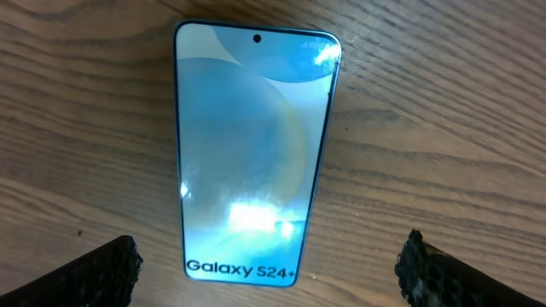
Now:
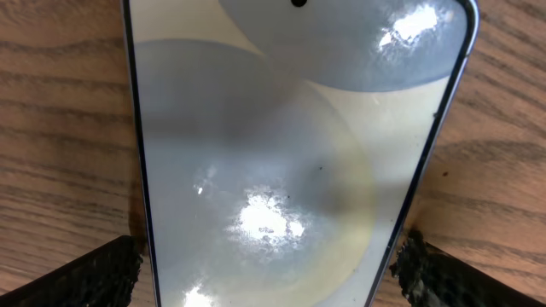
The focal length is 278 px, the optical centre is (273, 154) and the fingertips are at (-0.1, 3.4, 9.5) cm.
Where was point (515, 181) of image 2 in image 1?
[384, 132]
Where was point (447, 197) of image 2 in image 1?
[349, 143]
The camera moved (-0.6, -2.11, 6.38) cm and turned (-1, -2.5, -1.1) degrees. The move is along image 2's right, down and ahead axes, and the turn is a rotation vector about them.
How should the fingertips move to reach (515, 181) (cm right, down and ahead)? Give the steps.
Same point in image 1: (384, 132)
Lens distortion: small
Corrected for the turn = (384, 132) rotated by (1, 2.5, 1.1) degrees = (399, 129)
Parallax in x = 399 − 515 = -116 px
Pixels from centre = 399 − 273 = 126 px
Depth = (focal length × move right − pixels from centre × move ahead) ÷ parallax = (278 × (-0.6) − 126 × 6.38) ÷ (-116) = (-166.8 − 803.88) ÷ (-116) = -970.68 ÷ (-116) = 8.4 cm
Right of the camera = (x − centre x) × depth ÷ focal length = (515 − 273) × 8.4 ÷ 278 = 7.3 cm
Down from the camera = (y − centre y) × depth ÷ focal length = (181 − 154) × 8.4 ÷ 278 = 0.8 cm
Offset = (right, down, depth) − fingertips = (7.3, 0.8, 8.4) − (-0.1, 3.4, 9.5) = (7.4, -2.6, -1.1) cm
Between the fingers? no
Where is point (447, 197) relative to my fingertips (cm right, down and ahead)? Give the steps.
Same point in image 1: (349, 143)
Lens distortion: small
Corrected for the turn = (349, 143) rotated by (1, 2.5, 1.1) degrees = (363, 140)
Parallax in x = 363 − 447 = -84 px
Pixels from centre = 363 − 273 = 90 px
Depth = (focal length × move right − pixels from centre × move ahead) ÷ parallax = (278 × (-0.6) − 90 × 6.38) ÷ (-84) = (-166.8 − 574.2) ÷ (-84) = -741 ÷ (-84) = 8.8 cm
Right of the camera = (x − centre x) × depth ÷ focal length = (447 − 273) × 8.8 ÷ 278 = 5.5 cm
Down from the camera = (y − centre y) × depth ÷ focal length = (197 − 154) × 8.8 ÷ 278 = 1.4 cm
Offset = (right, down, depth) − fingertips = (5.5, 1.4, 8.8) − (-0.1, 3.4, 9.5) = (5.6, -2.0, -0.7) cm
Between the fingers? no
